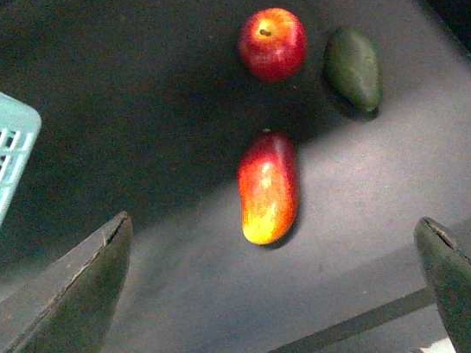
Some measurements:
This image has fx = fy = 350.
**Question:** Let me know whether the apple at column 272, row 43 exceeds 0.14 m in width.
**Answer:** Nope.

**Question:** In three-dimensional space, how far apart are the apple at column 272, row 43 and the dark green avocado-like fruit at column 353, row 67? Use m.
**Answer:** 0.089 m.

